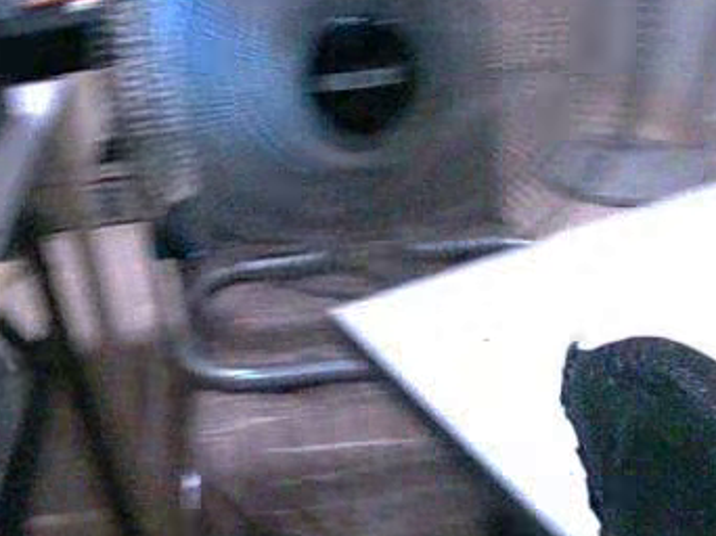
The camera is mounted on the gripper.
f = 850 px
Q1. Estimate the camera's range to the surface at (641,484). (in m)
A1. 0.089

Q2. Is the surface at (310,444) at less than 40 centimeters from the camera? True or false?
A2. False.

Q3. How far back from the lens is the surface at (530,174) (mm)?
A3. 774

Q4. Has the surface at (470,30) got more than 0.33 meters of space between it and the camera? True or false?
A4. True.

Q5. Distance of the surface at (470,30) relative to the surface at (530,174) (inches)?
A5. 5.6

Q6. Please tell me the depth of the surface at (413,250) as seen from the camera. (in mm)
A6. 865

